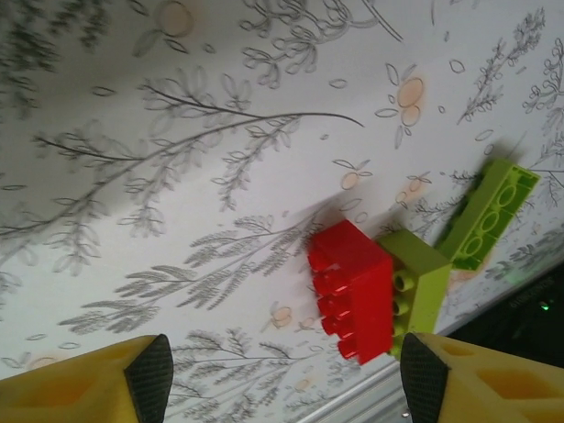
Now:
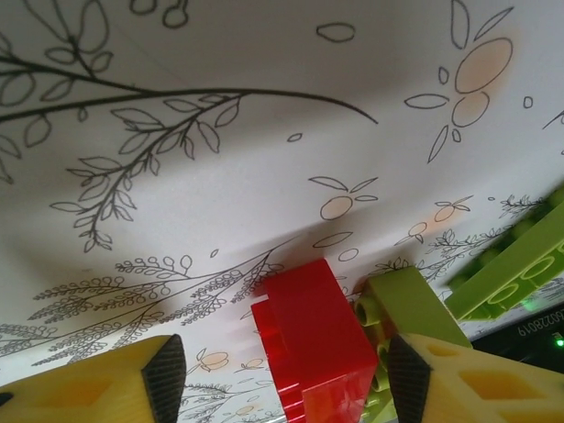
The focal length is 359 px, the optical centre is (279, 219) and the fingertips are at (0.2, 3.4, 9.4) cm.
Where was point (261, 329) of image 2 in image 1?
[318, 272]
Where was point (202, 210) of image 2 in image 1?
[280, 183]
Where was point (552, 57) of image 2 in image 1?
[445, 85]
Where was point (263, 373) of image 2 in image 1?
[314, 337]
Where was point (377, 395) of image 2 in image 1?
[398, 323]
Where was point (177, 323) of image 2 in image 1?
[261, 274]
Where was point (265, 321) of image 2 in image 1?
[322, 263]
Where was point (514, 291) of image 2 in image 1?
[480, 244]
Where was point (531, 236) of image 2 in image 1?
[475, 198]
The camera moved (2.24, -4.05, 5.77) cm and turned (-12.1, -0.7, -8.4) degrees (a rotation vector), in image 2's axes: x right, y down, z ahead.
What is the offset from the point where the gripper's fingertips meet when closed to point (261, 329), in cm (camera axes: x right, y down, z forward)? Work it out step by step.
Match in image 1: (318, 272)
Lens distortion: small
Corrected for the turn = (318, 272) rotated by (12.1, 0.7, 8.4) degrees = (319, 201)
Parallax in y = 201 - 329 = -128 px
Pixels from centre = 201 - 219 = -18 px
Depth = (focal length × move down - pixels from centre × move ahead) / parallax = (359 × (-4.05) - (-18) × 5.77) / (-128) = (-1453.95 - (-103.86)) / (-128) = -1350.09 / (-128) = 10.5 cm
Right of the camera = (x - centre x) × depth / focal length = (261 - 279) × 10.5 / 359 = -0.5 cm
Down from the camera = (y - centre y) × depth / focal length = (329 - 219) × 10.5 / 359 = 3.2 cm
From the fingertips = (right, down, depth) - fingertips = (-0.5, 3.2, 10.5) - (0.2, 3.4, 9.4) = (-0.7, -0.2, 1.1) cm
Between the fingers? maybe
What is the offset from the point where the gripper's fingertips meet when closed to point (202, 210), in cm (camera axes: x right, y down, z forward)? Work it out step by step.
Match in image 1: (280, 183)
Lens distortion: small
Corrected for the turn = (280, 183) rotated by (12.1, 0.7, 8.4) degrees = (296, 105)
Parallax in y = 105 - 210 = -105 px
Pixels from centre = 105 - 219 = -114 px
Depth = (focal length × move down - pixels from centre × move ahead) / parallax = (359 × (-4.05) - (-114) × 5.77) / (-105) = (-1453.95 - (-657.78)) / (-105) = -796.17 / (-105) = 7.6 cm
Right of the camera = (x - centre x) × depth / focal length = (202 - 279) × 7.6 / 359 = -1.6 cm
Down from the camera = (y - centre y) × depth / focal length = (210 - 219) × 7.6 / 359 = -0.2 cm
From the fingertips = (right, down, depth) - fingertips = (-1.6, -0.2, 7.6) - (0.2, 3.4, 9.4) = (-1.8, -3.6, -1.8) cm
Between the fingers? no
